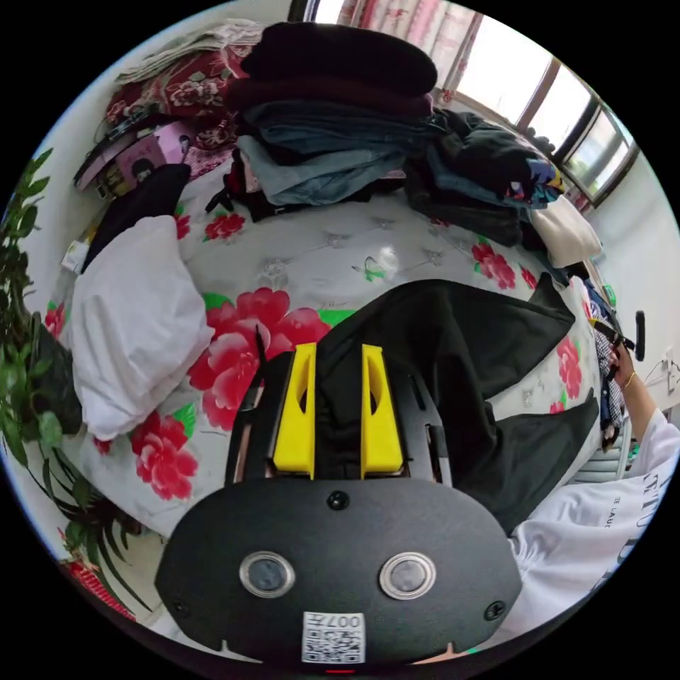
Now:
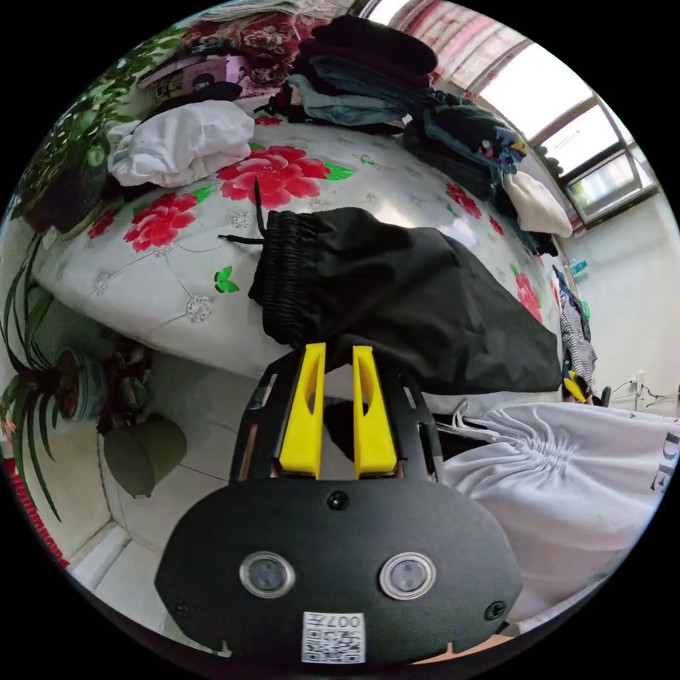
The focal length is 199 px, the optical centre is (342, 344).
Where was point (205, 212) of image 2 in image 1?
[203, 454]
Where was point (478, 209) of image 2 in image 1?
[509, 267]
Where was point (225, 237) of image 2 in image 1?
hidden
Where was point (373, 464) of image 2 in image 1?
on the gripper
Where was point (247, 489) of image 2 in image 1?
on the gripper
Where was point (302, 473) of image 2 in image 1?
on the gripper
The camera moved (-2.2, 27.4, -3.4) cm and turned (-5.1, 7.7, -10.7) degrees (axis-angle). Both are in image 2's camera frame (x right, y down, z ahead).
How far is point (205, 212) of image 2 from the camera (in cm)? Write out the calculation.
Match in image 1: (203, 454)
Lens distortion: too large to triangulate
Depth ~ 20.8 cm
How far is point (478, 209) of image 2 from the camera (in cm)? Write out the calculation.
Match in image 1: (509, 267)
Lens distortion: too large to triangulate
Depth ~ 45.4 cm
